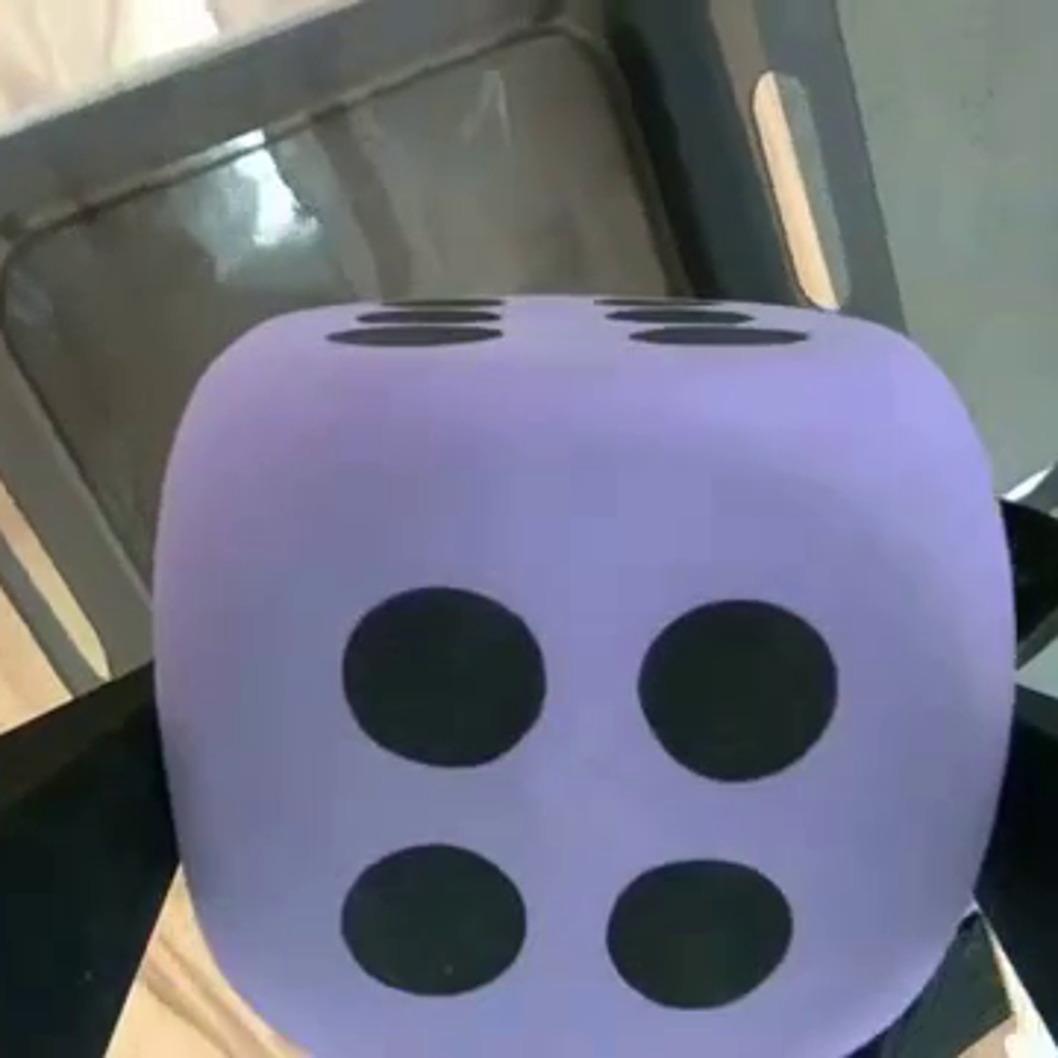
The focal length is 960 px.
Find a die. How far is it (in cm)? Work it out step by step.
Pixel: (583, 568)
Endpoints: (157, 677), (1012, 677)
Span in pixels = 1012 − 157 = 855 px
True span ≈ 7.6 cm
Distance = focal length × true span / span in pixels = 960 × 7.6 / 855 = 8.5 cm
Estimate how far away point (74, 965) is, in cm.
7.9
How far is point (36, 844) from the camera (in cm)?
7.3
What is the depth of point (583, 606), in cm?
8.0
